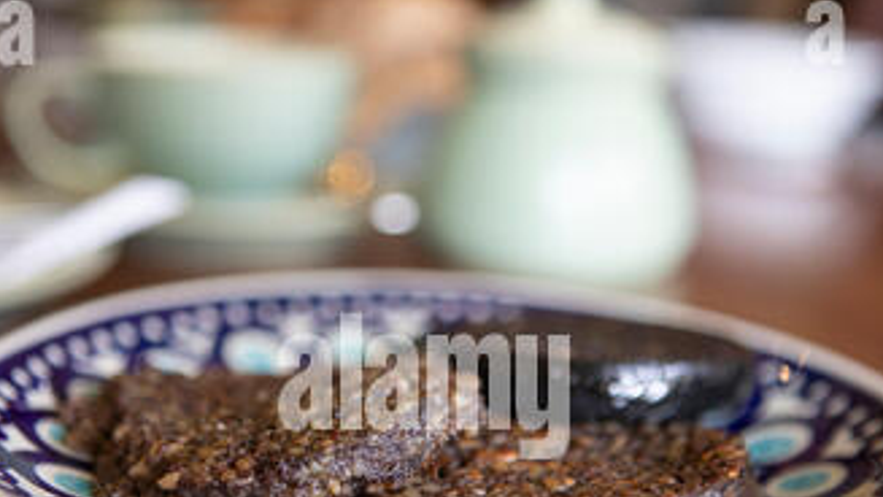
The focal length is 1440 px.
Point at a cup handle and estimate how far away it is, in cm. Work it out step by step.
Location: (47, 139)
Endpoints: (25, 71), (90, 193)
Span in pixels = √((90 - 25)² + (193 - 71)²) = 138 px
Real span ≈ 5.3 cm
Distance from the camera = focal length × real span / span in pixels = 1440 × 5.3 / 138 = 55.3 cm
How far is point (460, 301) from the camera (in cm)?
38.9
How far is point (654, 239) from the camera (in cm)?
46.5
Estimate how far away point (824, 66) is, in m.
0.695
